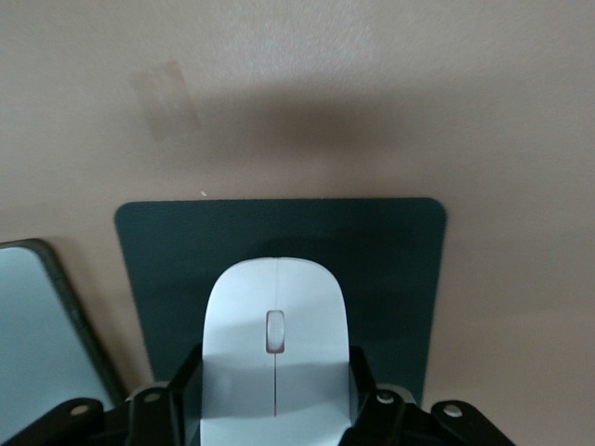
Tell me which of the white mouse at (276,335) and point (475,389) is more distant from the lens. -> Point (475,389) is further away.
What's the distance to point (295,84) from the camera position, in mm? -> 150mm, roughly.
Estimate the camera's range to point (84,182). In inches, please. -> It's about 6.7in away.
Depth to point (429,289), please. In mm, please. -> It's roughly 184mm from the lens.
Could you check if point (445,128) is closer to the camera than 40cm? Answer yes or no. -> Yes.
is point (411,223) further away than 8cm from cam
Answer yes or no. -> Yes.
